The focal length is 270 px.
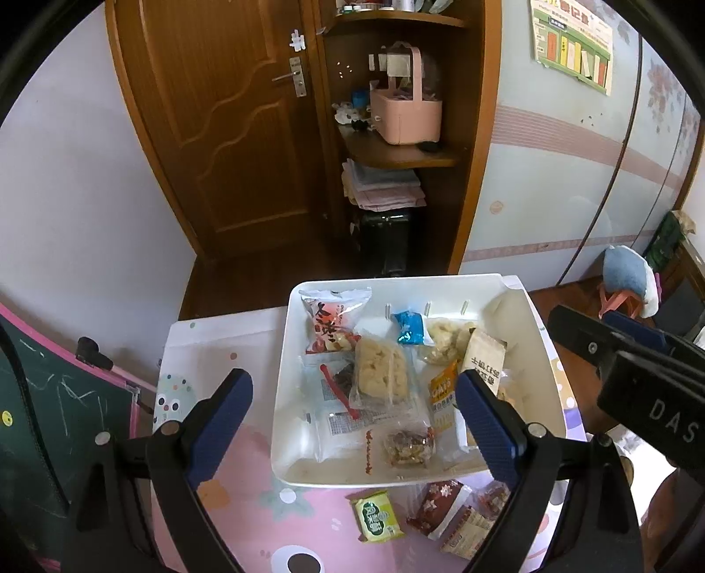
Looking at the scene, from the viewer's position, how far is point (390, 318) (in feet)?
1.32

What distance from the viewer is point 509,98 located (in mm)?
455

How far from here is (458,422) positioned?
0.832 ft

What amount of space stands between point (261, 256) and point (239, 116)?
0.80 meters

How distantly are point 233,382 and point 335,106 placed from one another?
1.19 meters

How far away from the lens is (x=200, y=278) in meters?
1.42

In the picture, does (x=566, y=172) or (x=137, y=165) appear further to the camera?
(x=137, y=165)

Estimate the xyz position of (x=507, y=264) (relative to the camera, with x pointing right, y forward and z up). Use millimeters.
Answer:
(658, 993, 144)

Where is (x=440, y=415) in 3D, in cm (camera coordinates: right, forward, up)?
(10.5, 28.3, -13.5)

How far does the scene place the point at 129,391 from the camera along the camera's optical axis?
0.46 metres

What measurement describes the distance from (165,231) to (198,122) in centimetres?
57.3

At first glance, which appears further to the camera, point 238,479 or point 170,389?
point 170,389

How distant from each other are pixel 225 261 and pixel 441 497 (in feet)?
5.22

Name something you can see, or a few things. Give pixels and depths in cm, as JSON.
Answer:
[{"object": "pink cartoon tabletop", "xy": [265, 520], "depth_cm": 24.4}, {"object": "white bin", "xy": [281, 397], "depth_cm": 27.0}]

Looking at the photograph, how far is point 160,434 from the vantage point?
62 mm

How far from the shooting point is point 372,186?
979 mm

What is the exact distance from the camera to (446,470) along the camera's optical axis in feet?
0.82

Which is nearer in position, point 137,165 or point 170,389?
point 170,389
